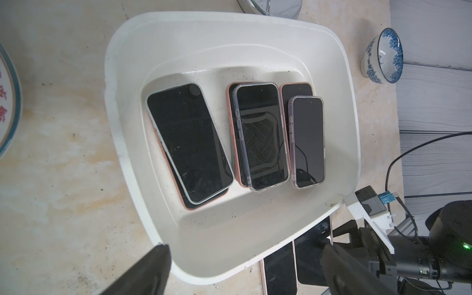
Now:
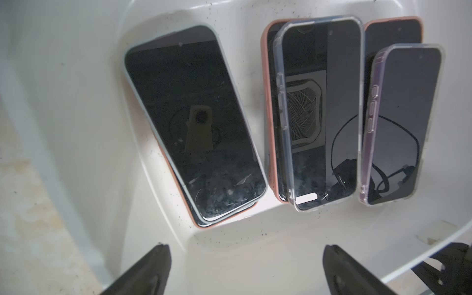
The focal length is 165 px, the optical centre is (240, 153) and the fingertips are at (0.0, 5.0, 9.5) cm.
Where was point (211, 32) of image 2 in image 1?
[197, 86]
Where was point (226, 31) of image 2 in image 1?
[205, 84]
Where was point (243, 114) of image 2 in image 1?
[216, 132]
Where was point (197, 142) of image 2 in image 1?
[188, 148]
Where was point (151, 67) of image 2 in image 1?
[162, 104]
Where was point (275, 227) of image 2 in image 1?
[241, 211]
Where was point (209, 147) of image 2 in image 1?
[196, 152]
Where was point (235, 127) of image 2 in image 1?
[212, 139]
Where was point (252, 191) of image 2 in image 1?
[224, 181]
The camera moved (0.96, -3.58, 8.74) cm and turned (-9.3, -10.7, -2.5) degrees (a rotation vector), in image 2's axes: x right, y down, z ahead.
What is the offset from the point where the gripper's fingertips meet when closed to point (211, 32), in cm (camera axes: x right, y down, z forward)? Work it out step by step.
Match in image 1: (197, 86)
Lens distortion: small
Without the rotation = (197, 86) rotated by (9.3, 10.7, 2.5) degrees = (230, 54)
Parallax in y = 54 - 32 = 22 px
Pixels from centre = 54 - 153 = -99 px
Depth = (focal length * move down - pixels from centre * move ahead) / parallax = (165 * (-3.58) - (-99) * 8.74) / 22 = (-590.7 - (-865.26)) / 22 = 274.56 / 22 = 12.5 cm
Right of the camera ~ -2.2 cm
Down from the camera ~ -8.6 cm
Offset = (right, down, depth) - fingertips = (-2.2, -8.6, 12.5) - (0.0, 5.0, 9.5) = (-2.2, -13.6, 3.0) cm
Between the fingers? no
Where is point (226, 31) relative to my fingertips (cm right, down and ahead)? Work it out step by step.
Match in image 1: (205, 84)
Lens distortion: small
Without the rotation = (205, 84) rotated by (9.3, 10.7, 2.5) degrees = (239, 51)
Parallax in y = 51 - 31 = 20 px
Pixels from centre = 51 - 153 = -102 px
Depth = (focal length * move down - pixels from centre * move ahead) / parallax = (165 * (-3.58) - (-102) * 8.74) / 20 = (-590.7 - (-891.48)) / 20 = 300.78 / 20 = 15.0 cm
Right of the camera ~ -1.3 cm
Down from the camera ~ -10.4 cm
Offset = (right, down, depth) - fingertips = (-1.3, -10.4, 15.0) - (0.0, 5.0, 9.5) = (-1.3, -15.4, 5.5) cm
Between the fingers? no
